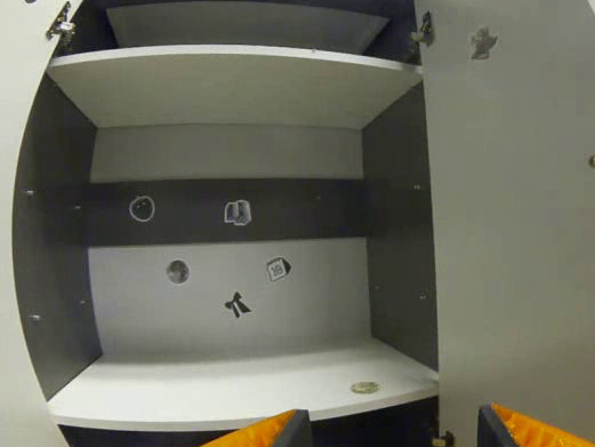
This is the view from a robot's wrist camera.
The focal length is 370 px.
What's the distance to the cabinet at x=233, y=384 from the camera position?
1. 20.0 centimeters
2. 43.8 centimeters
2
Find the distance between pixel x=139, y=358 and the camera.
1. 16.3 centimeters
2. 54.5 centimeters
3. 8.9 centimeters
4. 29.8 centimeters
2
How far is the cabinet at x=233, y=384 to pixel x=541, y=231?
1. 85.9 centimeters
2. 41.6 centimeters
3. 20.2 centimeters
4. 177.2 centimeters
2
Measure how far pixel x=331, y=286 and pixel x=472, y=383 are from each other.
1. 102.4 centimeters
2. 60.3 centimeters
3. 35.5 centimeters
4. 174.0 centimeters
3
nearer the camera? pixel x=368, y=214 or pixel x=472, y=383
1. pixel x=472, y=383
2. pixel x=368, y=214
1
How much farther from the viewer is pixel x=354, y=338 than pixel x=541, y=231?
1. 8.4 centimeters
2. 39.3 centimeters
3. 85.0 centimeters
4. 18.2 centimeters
2
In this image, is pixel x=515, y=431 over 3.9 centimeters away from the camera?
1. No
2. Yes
2
